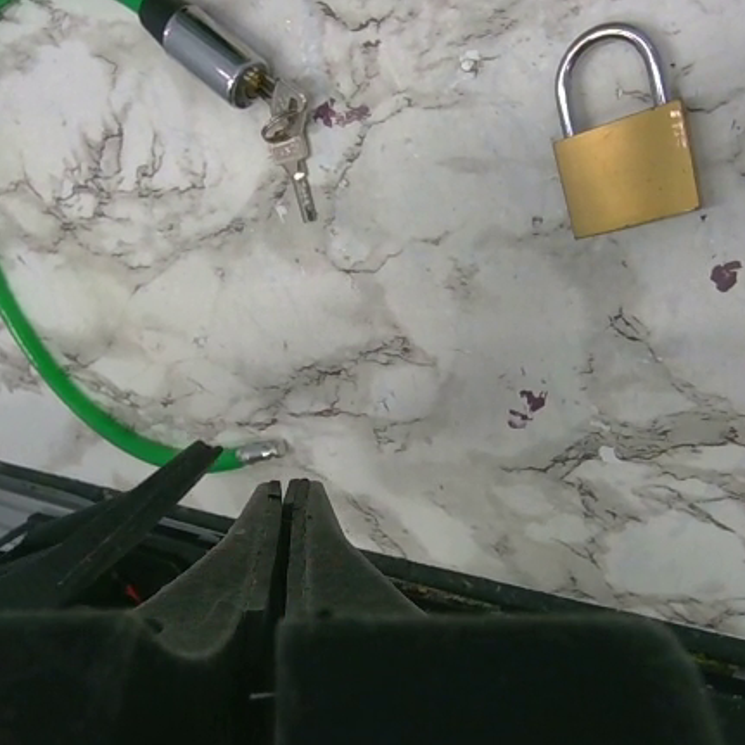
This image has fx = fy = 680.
What would a ruler say the brass padlock at x=626, y=170 is, lengthwise, in millimetres? Answer in JSON. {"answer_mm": 57}
Distance from the silver shackle at x=607, y=31 to the brass padlock at x=626, y=170, in millimetres? Answer in JSON. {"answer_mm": 39}
